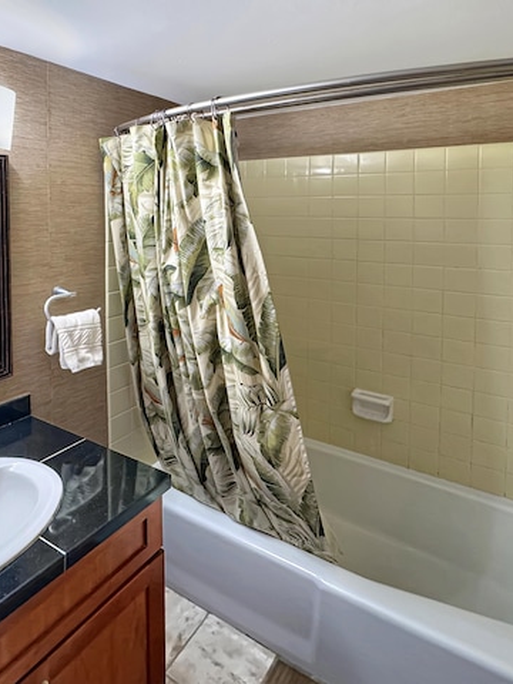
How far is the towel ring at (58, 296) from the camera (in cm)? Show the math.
Edges: (45, 317), (73, 291)
Real size ~ 14.0 cm
Size in pixels = sqrt((73 - 45)**2 + (317 - 291)**2) = 38 px
Focal length ~ 510 px
Distance = focal length * real size / size in pixels = 510 * 14.0 / 38 = 187.9 cm
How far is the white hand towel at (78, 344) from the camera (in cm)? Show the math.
Edges: (74, 312), (74, 373)
Real size ~ 21.9 cm
Size in pixels = 373 - 312 = 61 px
Distance = focal length * real size / size in pixels = 510 * 21.9 / 61 = 183.1 cm
